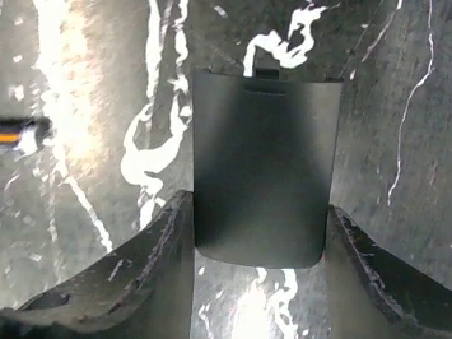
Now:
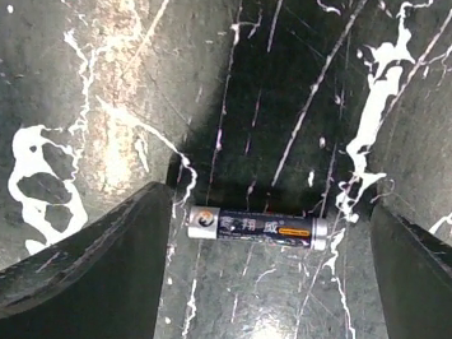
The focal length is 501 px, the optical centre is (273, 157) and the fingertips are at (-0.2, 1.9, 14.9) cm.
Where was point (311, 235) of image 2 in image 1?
[20, 139]
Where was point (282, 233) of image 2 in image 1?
out of view
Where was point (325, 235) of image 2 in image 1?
[33, 138]
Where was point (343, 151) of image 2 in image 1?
[34, 66]
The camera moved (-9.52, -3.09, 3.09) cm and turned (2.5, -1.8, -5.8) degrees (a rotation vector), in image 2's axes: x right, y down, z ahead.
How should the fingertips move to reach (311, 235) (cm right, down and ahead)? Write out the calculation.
Match in image 1: (20, 139)
Lens distortion: small
With the camera's turn undone = (20, 139) rotated by (-2.5, 1.8, 5.8) degrees = (42, 137)
Disparity in x = 42 - 311 = -269 px
Pixels from centre = 42 - 273 = -231 px
Depth = (focal length * move right - pixels from centre * move ahead) / disparity = (501 * (-9.52) - (-231) * 3.09) / (-269) = (-4769.52 - (-713.79)) / (-269) = -4055.73 / (-269) = 15.1 cm
Right of the camera = (x - centre x) * depth / focal length = (311 - 273) * 15.1 / 501 = 1.1 cm
Down from the camera = (y - centre y) * depth / focal length = (235 - 157) * 15.1 / 501 = 2.4 cm
Offset = (right, down, depth) - fingertips = (1.1, 2.4, 15.1) - (-0.2, 1.9, 14.9) = (1.3, 0.5, 0.2) cm
Between the fingers? yes
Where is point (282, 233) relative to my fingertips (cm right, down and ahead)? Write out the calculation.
Match in image 1: out of view, so can't triangulate
Depth by eye: about 14.8 cm
Right of the camera = (x - centre x) * depth / focal length = (282 - 273) * 14.8 / 501 = 0.3 cm
Down from the camera = (y - centre y) * depth / focal length = (233 - 157) * 14.8 / 501 = 2.2 cm
Offset = (right, down, depth) - fingertips = (0.3, 2.2, 14.8) - (-0.2, 1.9, 14.9) = (0.5, 0.3, -0.1) cm
Between the fingers? yes
